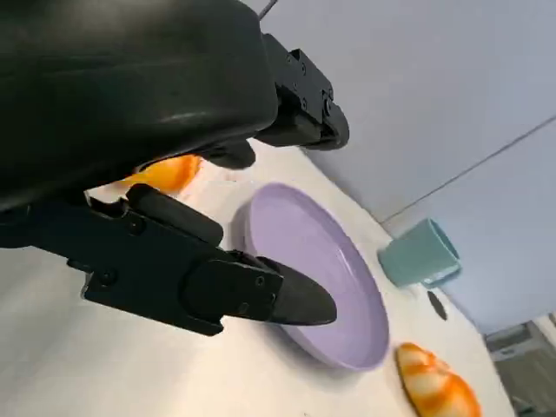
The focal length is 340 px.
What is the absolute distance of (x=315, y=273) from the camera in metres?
0.363

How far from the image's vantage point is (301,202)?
0.401 meters

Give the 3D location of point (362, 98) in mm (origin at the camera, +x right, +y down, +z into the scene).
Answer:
(121, -170, 519)

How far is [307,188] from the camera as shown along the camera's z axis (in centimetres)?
49.0

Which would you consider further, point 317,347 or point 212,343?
point 317,347

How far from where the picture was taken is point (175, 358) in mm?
199

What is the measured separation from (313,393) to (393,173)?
0.413 m

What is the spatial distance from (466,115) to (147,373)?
20.56 inches

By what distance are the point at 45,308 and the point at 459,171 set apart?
0.576 m

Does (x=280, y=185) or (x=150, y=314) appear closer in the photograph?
(x=150, y=314)

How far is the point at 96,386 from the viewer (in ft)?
0.526

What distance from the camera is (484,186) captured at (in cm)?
56.2

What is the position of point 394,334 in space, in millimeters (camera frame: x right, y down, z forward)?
(144, 162, 439)

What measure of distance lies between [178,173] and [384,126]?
0.381m

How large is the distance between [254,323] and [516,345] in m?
1.597

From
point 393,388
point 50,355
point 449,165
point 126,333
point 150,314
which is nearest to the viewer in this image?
point 150,314

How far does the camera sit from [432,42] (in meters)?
0.456

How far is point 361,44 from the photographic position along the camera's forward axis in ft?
1.559

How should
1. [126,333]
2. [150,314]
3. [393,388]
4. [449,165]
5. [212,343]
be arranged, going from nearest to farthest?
[150,314]
[126,333]
[212,343]
[393,388]
[449,165]

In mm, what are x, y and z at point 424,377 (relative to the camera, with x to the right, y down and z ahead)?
(154, 183, 369)

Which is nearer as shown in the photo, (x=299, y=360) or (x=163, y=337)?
(x=163, y=337)

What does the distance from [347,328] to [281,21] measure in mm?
416

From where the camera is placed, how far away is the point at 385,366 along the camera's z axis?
1.240ft
